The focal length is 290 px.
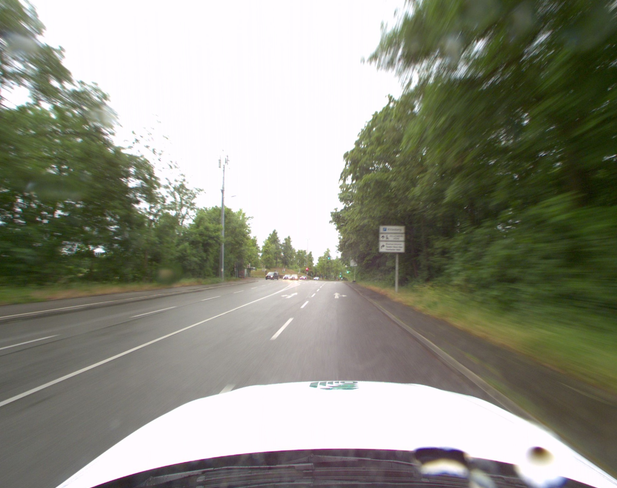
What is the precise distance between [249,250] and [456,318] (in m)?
56.5

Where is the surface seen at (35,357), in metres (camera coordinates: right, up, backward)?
(-4.97, -2.07, -5.63)

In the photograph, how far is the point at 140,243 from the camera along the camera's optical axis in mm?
23152

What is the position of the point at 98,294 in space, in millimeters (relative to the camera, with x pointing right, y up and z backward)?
(-11981, -2922, -17752)

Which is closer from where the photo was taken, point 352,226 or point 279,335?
point 279,335

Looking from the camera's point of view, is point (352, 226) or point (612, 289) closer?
point (612, 289)

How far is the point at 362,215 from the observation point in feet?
57.0

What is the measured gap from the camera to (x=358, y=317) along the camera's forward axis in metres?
9.68

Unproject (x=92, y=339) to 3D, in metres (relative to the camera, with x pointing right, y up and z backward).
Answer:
(-4.96, -2.21, -7.04)

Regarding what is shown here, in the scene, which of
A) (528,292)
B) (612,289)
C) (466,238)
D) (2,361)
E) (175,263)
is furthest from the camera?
(175,263)

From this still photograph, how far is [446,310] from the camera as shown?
27.2 feet

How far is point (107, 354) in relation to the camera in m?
5.73

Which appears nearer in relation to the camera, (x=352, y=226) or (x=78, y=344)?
(x=78, y=344)

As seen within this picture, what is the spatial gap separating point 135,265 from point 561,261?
30.4m

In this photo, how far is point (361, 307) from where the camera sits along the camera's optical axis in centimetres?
1215

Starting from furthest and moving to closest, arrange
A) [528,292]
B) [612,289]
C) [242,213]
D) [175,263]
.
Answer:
1. [242,213]
2. [175,263]
3. [528,292]
4. [612,289]

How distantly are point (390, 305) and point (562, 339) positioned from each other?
811 cm

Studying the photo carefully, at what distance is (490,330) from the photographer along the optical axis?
576cm

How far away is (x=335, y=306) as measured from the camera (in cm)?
1285

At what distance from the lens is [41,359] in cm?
555

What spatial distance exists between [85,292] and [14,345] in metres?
12.4

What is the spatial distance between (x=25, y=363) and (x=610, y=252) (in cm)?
981

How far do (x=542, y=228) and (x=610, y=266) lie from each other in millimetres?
1252
